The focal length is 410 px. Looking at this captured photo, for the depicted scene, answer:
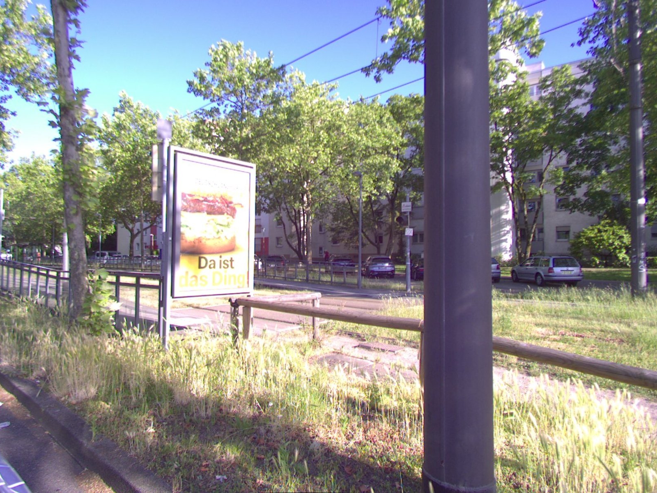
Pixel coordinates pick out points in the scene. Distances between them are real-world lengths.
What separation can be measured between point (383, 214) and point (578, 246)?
20.7 m

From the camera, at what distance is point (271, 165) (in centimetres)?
2841

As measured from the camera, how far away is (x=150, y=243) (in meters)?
76.0

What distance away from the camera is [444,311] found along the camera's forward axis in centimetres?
988

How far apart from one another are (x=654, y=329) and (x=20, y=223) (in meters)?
78.0

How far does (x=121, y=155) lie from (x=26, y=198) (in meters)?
26.7

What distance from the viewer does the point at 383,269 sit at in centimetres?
2613

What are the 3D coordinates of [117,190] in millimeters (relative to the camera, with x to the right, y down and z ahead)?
(-18556, -4766, 35005)

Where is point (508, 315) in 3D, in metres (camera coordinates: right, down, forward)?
(3.99, 1.49, 9.32)

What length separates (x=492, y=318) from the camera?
27.5ft

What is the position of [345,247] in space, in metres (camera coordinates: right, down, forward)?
(1.79, 0.08, 46.09)

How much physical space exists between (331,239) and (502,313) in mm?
37611

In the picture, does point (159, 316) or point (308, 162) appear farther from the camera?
point (308, 162)

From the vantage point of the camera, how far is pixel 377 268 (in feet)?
85.5

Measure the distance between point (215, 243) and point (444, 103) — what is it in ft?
14.0

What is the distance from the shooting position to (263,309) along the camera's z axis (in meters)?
10.4

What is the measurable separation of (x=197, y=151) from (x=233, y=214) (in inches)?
38.9

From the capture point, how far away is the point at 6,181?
65.4 metres

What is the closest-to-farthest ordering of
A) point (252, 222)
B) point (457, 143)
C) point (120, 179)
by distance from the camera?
point (457, 143), point (252, 222), point (120, 179)

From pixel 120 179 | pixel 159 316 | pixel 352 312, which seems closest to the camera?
pixel 159 316

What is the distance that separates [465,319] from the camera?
8.48 m

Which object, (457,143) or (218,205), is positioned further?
(218,205)

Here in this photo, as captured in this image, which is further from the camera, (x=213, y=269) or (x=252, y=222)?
(x=252, y=222)
